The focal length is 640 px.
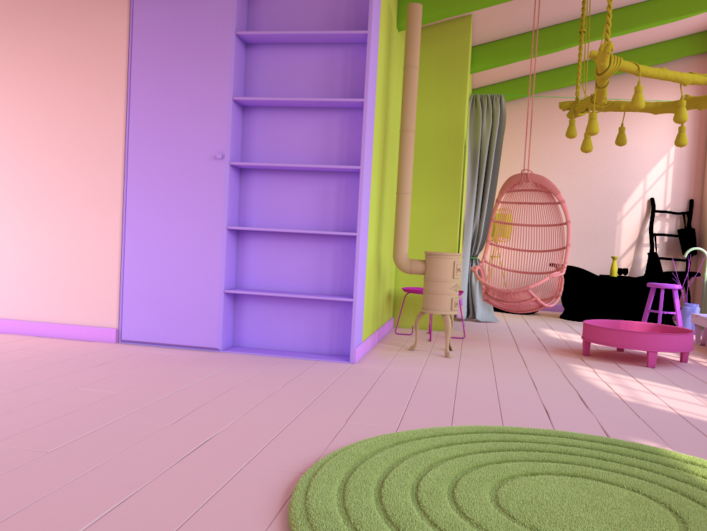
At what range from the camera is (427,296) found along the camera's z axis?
5119mm

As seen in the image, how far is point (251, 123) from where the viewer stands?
4.87m

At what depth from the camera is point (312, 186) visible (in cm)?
479

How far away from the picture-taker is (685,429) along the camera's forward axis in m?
3.25

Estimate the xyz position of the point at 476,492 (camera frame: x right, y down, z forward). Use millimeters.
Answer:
(414, 763, 2120)

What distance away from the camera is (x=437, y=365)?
183 inches

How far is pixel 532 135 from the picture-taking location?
374 inches

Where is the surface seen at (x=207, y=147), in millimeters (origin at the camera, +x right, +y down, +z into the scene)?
(-1070, -860, 4673)

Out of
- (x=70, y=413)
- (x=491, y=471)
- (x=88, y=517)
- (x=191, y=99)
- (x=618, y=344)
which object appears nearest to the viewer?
(x=88, y=517)

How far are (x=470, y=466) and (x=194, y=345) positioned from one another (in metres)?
2.87

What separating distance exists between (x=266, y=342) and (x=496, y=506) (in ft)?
10.1

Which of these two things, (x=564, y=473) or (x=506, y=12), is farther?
(x=506, y=12)

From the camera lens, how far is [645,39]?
8706 mm

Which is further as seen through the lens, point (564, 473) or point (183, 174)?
point (183, 174)

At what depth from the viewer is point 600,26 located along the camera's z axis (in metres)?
7.22

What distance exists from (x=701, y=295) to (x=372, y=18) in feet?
22.3

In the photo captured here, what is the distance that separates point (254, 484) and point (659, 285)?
6.23 metres

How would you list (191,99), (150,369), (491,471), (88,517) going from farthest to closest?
1. (191,99)
2. (150,369)
3. (491,471)
4. (88,517)

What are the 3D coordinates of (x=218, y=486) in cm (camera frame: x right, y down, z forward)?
(-47, 76, 219)

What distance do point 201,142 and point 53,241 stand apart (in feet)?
4.71

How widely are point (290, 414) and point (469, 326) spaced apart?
4290 millimetres

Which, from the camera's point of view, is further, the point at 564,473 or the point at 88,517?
the point at 564,473

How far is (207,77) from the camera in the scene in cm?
466
